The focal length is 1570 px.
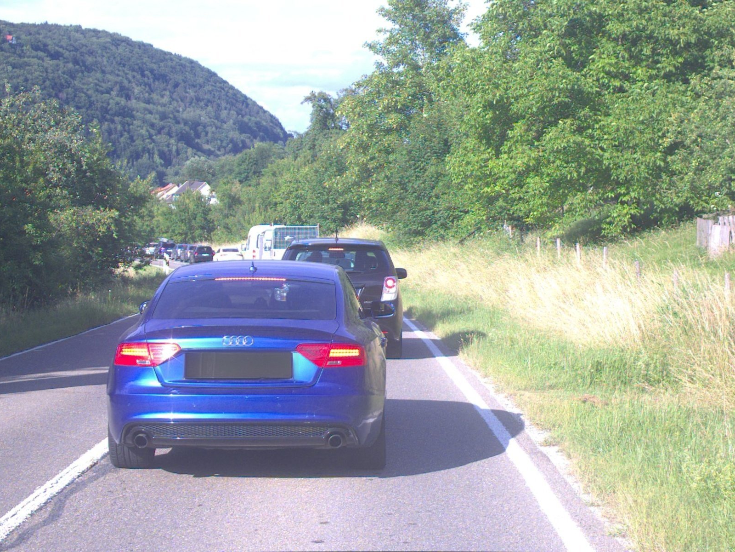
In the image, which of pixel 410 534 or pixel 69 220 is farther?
pixel 69 220

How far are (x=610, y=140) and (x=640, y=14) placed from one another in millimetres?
3654

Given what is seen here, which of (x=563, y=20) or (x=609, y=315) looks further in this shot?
(x=563, y=20)

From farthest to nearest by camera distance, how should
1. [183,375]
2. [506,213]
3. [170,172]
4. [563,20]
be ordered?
[506,213] → [170,172] → [563,20] → [183,375]

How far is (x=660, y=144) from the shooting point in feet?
145

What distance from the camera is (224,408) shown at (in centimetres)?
942

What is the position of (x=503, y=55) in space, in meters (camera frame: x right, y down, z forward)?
(4.07, -6.55, 47.16)

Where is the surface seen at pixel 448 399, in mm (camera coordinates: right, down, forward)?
(800, 1217, 15575)

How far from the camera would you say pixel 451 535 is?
8.23 m

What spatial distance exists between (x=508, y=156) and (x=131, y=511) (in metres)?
39.9

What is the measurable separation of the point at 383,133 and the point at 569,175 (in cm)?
3335

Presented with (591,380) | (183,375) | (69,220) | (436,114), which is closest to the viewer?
(183,375)

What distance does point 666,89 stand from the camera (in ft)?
151

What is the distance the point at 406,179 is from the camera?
79.0 meters

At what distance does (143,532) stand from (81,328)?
746 inches

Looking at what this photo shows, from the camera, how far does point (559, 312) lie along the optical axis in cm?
2508

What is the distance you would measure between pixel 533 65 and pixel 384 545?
123 feet

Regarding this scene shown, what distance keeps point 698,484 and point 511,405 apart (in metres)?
6.12

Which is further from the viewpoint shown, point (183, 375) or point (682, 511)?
point (183, 375)

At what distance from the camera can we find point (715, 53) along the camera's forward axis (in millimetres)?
45928

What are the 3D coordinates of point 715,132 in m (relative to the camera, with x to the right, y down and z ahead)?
(8.29, -3.40, 37.48)

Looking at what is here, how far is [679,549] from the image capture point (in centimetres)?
747

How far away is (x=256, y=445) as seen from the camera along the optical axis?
938 centimetres
